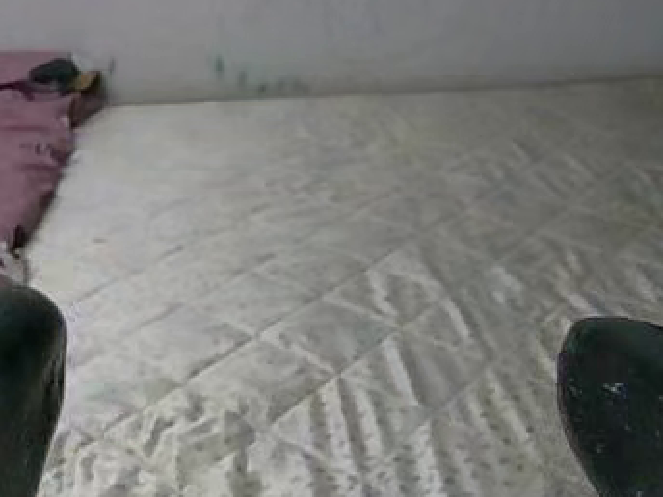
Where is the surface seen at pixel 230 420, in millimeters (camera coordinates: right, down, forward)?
(-83, 141, 631)

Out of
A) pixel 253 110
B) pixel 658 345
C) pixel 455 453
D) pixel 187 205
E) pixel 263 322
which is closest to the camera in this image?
pixel 658 345

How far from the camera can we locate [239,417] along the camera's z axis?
63.4cm

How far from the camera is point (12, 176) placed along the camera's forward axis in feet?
3.17

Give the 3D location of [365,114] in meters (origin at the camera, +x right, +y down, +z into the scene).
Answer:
(0.051, -0.209, 1.265)

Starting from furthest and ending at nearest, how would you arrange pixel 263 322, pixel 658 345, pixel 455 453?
pixel 263 322 → pixel 455 453 → pixel 658 345

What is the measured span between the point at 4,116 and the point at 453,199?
0.65 m

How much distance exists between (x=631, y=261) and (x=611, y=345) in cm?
83.6

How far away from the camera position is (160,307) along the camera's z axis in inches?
30.43

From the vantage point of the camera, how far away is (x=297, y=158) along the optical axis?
3.630ft

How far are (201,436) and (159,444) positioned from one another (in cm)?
3.4

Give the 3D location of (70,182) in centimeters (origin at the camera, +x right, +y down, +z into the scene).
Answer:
(-35.0, -8.8, 103.3)

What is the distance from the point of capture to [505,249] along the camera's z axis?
89.2 centimetres

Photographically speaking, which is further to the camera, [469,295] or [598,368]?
[469,295]

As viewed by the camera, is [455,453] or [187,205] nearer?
[455,453]

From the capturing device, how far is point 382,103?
4.329ft

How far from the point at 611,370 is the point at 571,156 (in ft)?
3.57

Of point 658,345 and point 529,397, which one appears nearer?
point 658,345

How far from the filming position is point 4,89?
1.16 meters

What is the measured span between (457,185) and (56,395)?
96.8 centimetres

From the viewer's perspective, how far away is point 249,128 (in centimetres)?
121.2

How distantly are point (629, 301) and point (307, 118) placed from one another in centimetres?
61.7

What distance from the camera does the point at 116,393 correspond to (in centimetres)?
65.6
